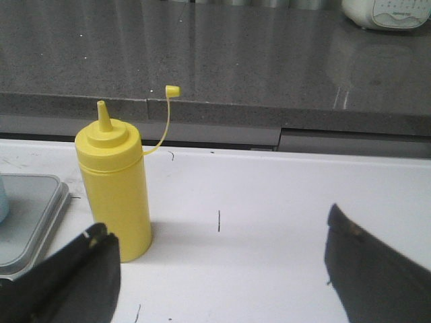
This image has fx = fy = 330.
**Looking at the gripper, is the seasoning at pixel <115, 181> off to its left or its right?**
It's left for the seasoning at pixel <115, 181>.

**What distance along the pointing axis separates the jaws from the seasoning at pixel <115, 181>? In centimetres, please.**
19.0cm more.

